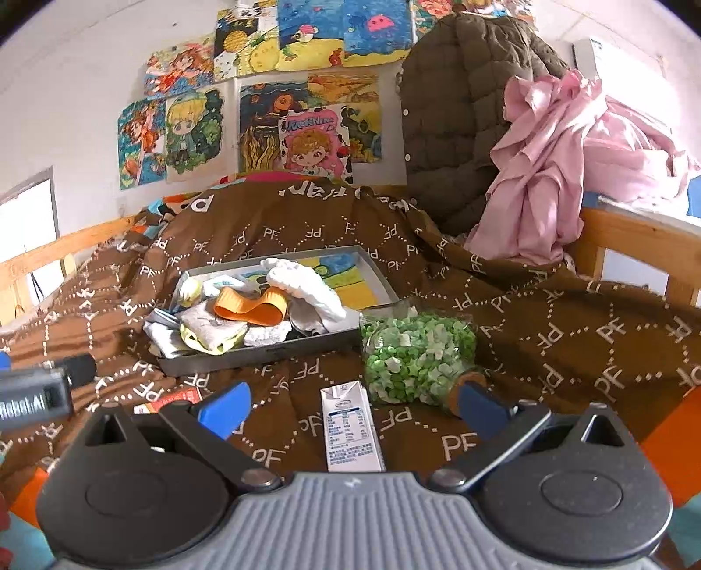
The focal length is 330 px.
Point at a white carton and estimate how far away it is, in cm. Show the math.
Position in the image: (349, 428)
Edge pixels: (324, 436), (373, 424)
Span in the image = sqrt((373 - 324)**2 + (436 - 424)**2) = 50 px
Actual span ~ 4.2 cm
Distance = focal length * actual span / span in the image = 330 * 4.2 / 50 = 27.7 cm
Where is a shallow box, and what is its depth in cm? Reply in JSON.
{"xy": [332, 262], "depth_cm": 64.9}
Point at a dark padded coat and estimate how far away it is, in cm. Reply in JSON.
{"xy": [456, 74], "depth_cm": 65.6}
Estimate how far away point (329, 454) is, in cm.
23.7
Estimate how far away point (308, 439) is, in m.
0.30
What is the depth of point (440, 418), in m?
0.29
